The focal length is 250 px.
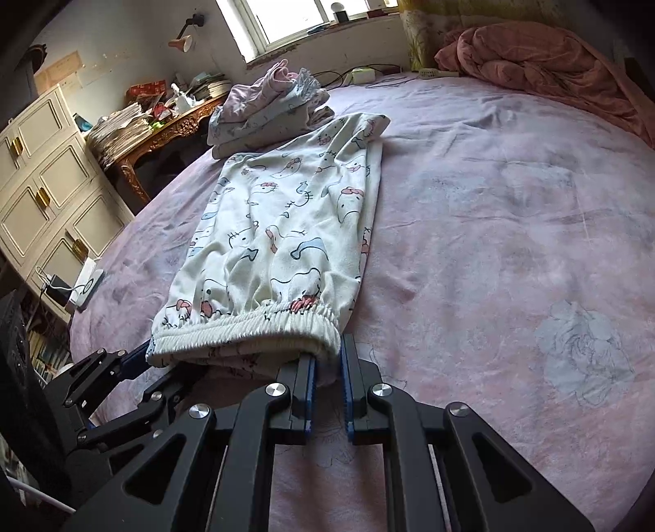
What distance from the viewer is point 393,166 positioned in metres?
0.266

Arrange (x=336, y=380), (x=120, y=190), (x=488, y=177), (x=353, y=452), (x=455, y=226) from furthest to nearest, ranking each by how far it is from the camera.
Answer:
(x=120, y=190), (x=488, y=177), (x=455, y=226), (x=336, y=380), (x=353, y=452)

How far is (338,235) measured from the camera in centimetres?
18.5

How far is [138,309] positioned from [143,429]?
0.619 feet

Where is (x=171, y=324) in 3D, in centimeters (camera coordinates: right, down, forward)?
(-11.1, 3.4, 15.2)

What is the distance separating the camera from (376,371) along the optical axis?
90 mm

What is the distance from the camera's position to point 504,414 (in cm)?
8.4

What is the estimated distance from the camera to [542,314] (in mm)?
107

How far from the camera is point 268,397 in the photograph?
0.239 ft

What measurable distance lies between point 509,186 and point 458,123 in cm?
21.3

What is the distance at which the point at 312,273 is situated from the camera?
15.5 cm

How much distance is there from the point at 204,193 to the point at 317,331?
41.1cm

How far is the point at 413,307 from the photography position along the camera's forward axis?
14.4 cm

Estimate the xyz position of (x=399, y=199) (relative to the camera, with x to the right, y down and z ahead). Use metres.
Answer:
(0.066, -0.071, 0.219)

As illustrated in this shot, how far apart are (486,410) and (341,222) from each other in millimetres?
161

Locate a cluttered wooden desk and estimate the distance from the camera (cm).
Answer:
(164, 131), 88.9 cm

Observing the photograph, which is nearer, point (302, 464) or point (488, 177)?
point (302, 464)

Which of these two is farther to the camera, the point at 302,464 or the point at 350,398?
the point at 302,464

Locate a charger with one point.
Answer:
[86, 287]
